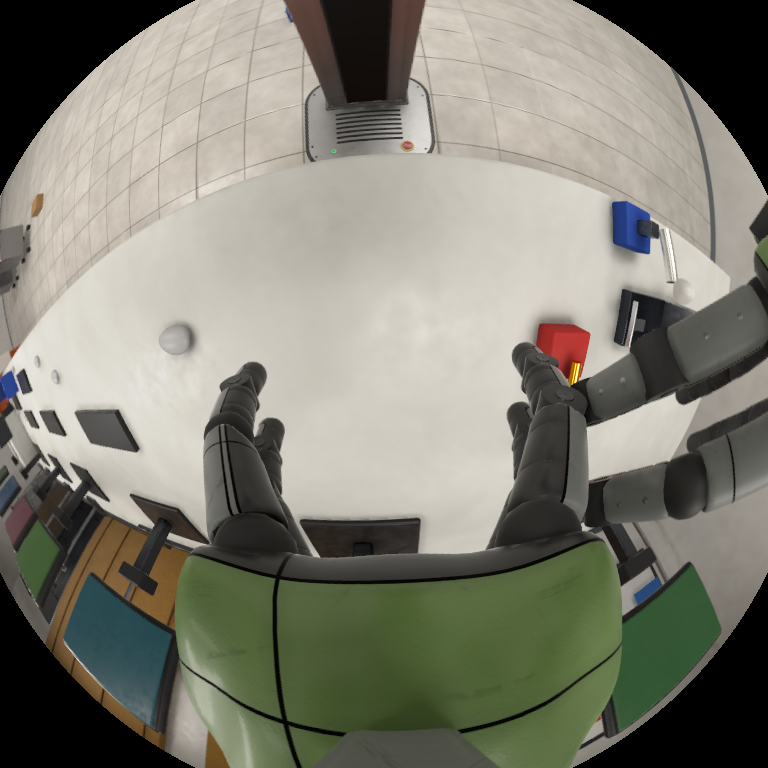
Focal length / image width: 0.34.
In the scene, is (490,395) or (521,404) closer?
(521,404)

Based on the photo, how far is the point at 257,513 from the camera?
49 mm

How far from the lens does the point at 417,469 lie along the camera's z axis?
0.543 metres

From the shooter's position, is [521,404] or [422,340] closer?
[521,404]

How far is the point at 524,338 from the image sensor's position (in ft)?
1.321

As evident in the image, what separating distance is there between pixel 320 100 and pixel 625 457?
1.672 m

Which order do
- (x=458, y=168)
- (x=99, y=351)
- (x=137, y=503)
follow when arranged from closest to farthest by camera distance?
(x=458, y=168) < (x=99, y=351) < (x=137, y=503)

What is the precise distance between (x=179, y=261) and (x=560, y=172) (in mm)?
1598

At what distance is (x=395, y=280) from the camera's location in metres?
0.361

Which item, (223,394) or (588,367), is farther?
(588,367)

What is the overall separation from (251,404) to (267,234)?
34.7 cm

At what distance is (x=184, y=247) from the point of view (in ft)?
1.018

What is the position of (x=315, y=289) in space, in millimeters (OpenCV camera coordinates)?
(-104, -143, 364)

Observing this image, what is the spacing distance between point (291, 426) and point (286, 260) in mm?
309

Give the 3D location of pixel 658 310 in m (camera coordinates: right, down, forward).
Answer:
(0.624, -0.167, 0.327)

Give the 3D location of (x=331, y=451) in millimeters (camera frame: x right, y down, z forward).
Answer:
(-109, 140, 515)

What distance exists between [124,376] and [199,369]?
301 millimetres

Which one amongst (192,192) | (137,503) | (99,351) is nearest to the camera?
(99,351)

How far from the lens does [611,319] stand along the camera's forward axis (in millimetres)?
377

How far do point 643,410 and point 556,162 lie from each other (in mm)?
1238

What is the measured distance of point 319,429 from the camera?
48.7cm

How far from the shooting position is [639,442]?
56.1 cm

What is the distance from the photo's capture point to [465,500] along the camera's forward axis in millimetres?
607
